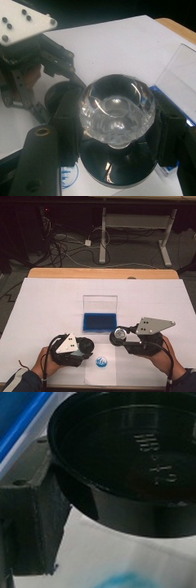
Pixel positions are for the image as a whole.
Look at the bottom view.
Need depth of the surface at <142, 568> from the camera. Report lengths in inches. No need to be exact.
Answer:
5in.
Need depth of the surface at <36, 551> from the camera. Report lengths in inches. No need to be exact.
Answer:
3in.
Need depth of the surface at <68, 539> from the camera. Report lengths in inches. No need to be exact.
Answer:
6in.
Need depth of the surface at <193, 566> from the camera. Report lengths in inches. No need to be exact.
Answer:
5in.
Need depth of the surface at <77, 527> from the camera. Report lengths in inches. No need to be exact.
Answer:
6in.
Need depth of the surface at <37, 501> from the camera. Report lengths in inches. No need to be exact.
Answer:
3in.
